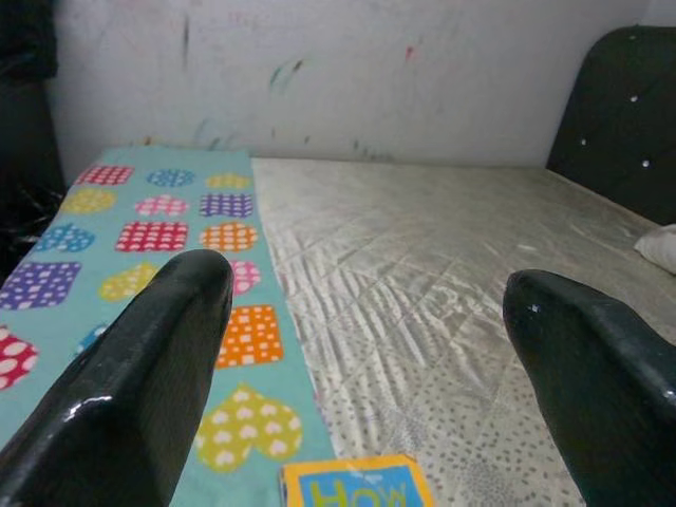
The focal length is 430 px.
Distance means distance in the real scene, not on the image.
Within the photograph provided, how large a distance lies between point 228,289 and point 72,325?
63.1cm

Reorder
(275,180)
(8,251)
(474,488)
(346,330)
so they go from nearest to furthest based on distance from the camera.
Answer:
(474,488) < (346,330) < (8,251) < (275,180)

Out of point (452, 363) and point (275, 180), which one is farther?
point (275, 180)

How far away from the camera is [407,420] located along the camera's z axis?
54.4 cm

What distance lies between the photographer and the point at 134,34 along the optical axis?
116.2 centimetres

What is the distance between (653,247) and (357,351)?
86.9 cm

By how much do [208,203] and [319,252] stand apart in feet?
1.041

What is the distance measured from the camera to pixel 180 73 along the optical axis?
1233 millimetres

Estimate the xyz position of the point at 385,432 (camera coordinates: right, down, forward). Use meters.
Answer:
(0.051, 0.220, 0.525)

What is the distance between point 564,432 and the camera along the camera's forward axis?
7.9cm

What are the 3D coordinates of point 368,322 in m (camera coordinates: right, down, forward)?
(0.041, 0.115, 0.706)

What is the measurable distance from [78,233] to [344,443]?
2.146ft

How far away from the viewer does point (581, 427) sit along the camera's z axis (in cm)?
7.4

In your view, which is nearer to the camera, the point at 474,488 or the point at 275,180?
the point at 474,488

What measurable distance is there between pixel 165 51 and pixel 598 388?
138.1 cm

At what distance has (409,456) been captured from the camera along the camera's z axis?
1.638 feet

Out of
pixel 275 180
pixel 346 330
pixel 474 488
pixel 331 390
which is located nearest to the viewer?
pixel 474 488

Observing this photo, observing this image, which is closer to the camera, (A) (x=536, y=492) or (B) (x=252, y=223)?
(A) (x=536, y=492)

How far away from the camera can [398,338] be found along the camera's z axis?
2.235 ft

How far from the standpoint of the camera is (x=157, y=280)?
83 millimetres

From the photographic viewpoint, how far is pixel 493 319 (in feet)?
2.510

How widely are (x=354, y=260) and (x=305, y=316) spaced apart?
8.56 inches

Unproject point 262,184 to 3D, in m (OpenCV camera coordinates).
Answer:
(-0.218, -0.185, 1.171)
